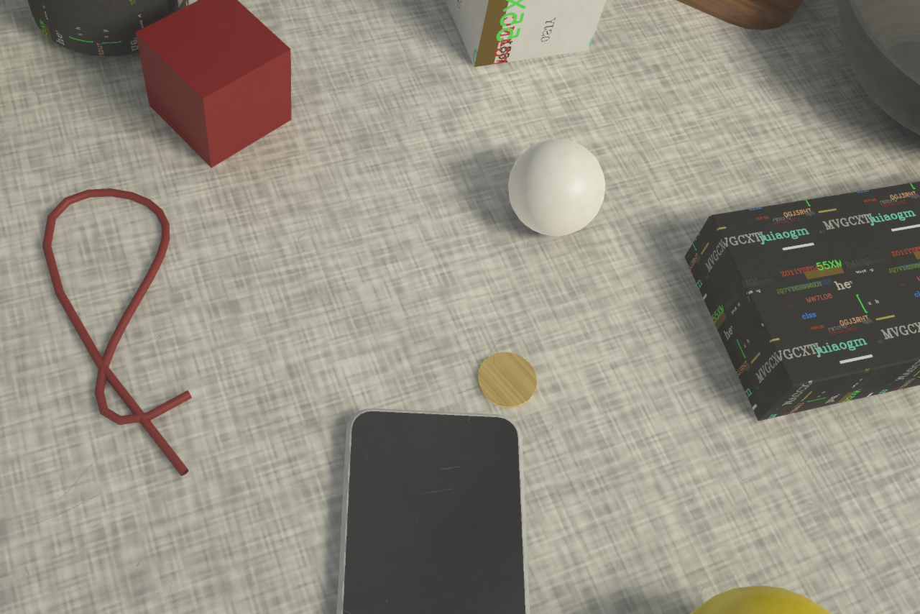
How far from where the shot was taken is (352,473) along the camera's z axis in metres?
0.37

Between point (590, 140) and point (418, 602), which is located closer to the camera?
point (418, 602)

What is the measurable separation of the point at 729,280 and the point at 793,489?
9.1 cm

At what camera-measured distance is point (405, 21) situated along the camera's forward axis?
1.665 ft

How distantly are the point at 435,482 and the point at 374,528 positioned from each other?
2.9cm

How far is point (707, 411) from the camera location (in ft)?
1.37

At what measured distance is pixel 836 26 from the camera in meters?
0.55

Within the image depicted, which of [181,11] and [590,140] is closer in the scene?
[181,11]

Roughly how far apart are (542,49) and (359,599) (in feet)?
0.95

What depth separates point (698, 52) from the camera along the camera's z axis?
0.53 m

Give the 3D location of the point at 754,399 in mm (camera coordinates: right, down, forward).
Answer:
(124, 39, 418)

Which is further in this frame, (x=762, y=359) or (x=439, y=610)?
(x=762, y=359)

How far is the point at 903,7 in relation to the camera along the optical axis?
1.804 ft

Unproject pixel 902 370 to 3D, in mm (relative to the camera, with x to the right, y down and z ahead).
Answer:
(184, 26, 412)

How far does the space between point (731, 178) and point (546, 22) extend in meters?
0.12

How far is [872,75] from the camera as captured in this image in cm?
48.0

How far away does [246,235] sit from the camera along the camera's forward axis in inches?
16.90
